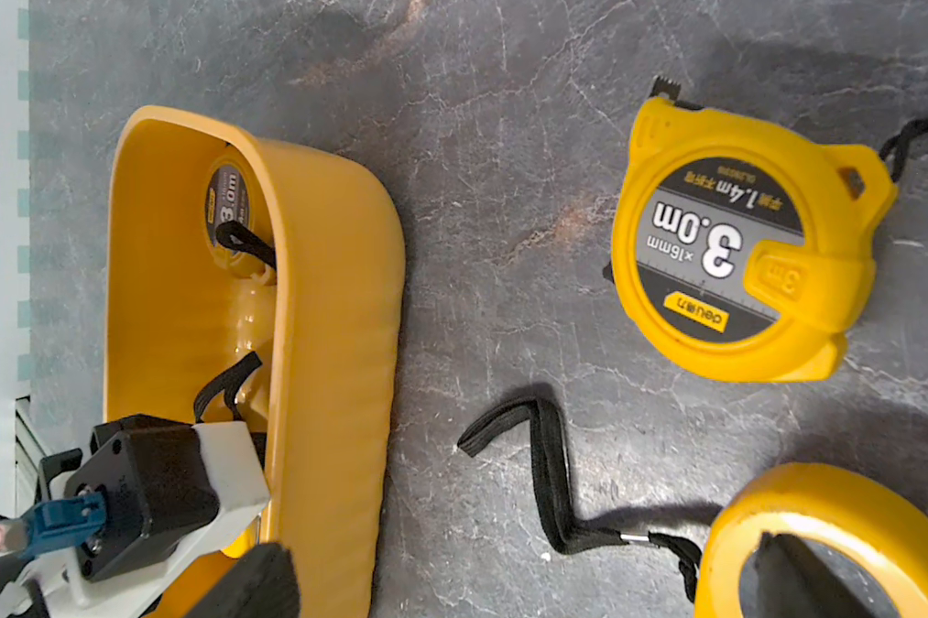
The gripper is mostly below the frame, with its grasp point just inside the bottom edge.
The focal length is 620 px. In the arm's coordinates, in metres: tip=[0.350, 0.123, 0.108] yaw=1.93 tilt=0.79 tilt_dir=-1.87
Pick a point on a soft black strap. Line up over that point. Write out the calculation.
Soft black strap: at (529, 405)
Where the gripper would land: (748, 428)
Gap right in the picture ≈ -0.075 m
Gap up in the picture ≈ -0.005 m, after correcting for the viewing angle (in raw pixels, the point is above the landing spot)
Picture right, in the arm's axes = (cos(yaw), sin(yaw)) = (cos(1.93), sin(1.93)) = (-0.352, 0.936)
Picture up, in the arm's axes = (-sin(yaw), cos(yaw)) = (-0.936, -0.352)
Move = gap right × picture right + gap up × picture up = -0.075 × (-0.352, 0.936) + (-0.005) × (-0.936, -0.352) = (0.031, -0.068) m
Goal = tip + move = (0.350, 0.123) + (0.031, -0.068) = (0.381, 0.055) m
Length of the move = √(0.031² + (-0.068)²) = 0.075 m
Lined up before the move (within 0.02 m)? 0.075 ≥ 0.02, so no
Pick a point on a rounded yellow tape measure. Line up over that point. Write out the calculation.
Rounded yellow tape measure: at (822, 504)
Where the gripper would land: (748, 428)
Gap right in the picture ≈ 0.025 m
Gap up in the picture ≈ -0.005 m
Picture right, in the arm's axes = (cos(yaw), sin(yaw)) = (cos(1.93), sin(1.93)) = (-0.352, 0.936)
Picture up, in the arm's axes = (-sin(yaw), cos(yaw)) = (-0.936, -0.352)
Move = gap right × picture right + gap up × picture up = 0.025 × (-0.352, 0.936) + (-0.005) × (-0.936, -0.352) = (-0.004, 0.025) m
Goal = tip + move = (0.350, 0.123) + (-0.004, 0.025) = (0.346, 0.148) m
Length of the move = √((-0.004)² + 0.025²) = 0.025 m
Lined up before the move (within 0.02 m)? 0.025 ≥ 0.02, so no
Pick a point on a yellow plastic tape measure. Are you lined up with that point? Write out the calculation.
Yellow plastic tape measure: at (748, 210)
Where the gripper would land: (748, 428)
Gap right in the picture ≈ 0.011 m
Gap up in the picture ≈ 0.057 m
Picture right, in the arm's axes = (cos(yaw), sin(yaw)) = (cos(1.93), sin(1.93)) = (-0.352, 0.936)
Picture up, in the arm's axes = (-sin(yaw), cos(yaw)) = (-0.936, -0.352)
Move = gap right × picture right + gap up × picture up = 0.011 × (-0.352, 0.936) + 0.057 × (-0.936, -0.352) = (-0.057, -0.010) m
Goal = tip + move = (0.350, 0.123) + (-0.057, -0.010) = (0.293, 0.113) m
Length of the move = √((-0.057)² + (-0.010)²) = 0.058 m
Lined up (within 0.02 m)? 0.058 ≥ 0.02, so no
